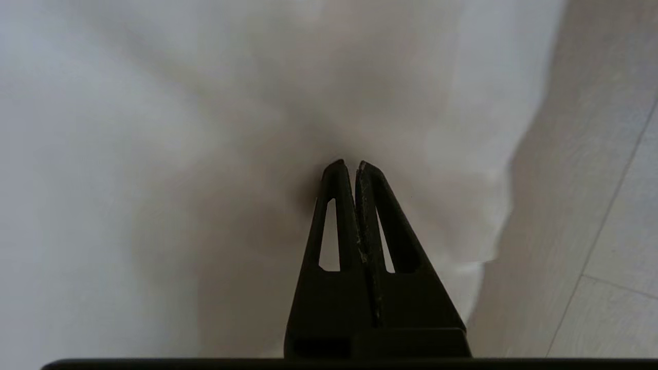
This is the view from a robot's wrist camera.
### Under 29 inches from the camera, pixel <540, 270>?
yes

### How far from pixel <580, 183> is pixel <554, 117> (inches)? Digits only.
4.4

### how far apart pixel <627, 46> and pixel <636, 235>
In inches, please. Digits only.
11.1

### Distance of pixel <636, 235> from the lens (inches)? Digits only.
19.9

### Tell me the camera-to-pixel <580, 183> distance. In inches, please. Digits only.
20.4

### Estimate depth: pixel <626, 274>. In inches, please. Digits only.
20.5

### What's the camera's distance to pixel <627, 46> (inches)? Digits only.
18.0

